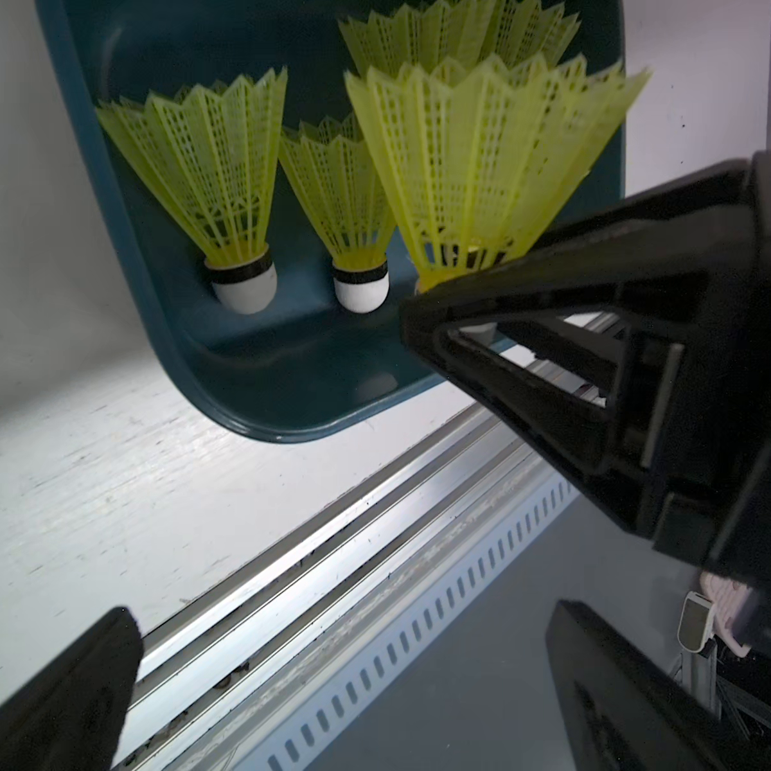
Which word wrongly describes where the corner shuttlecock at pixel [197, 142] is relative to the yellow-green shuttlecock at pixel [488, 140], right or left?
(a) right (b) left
(a) right

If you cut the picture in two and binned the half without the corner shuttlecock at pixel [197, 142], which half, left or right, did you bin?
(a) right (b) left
(a) right

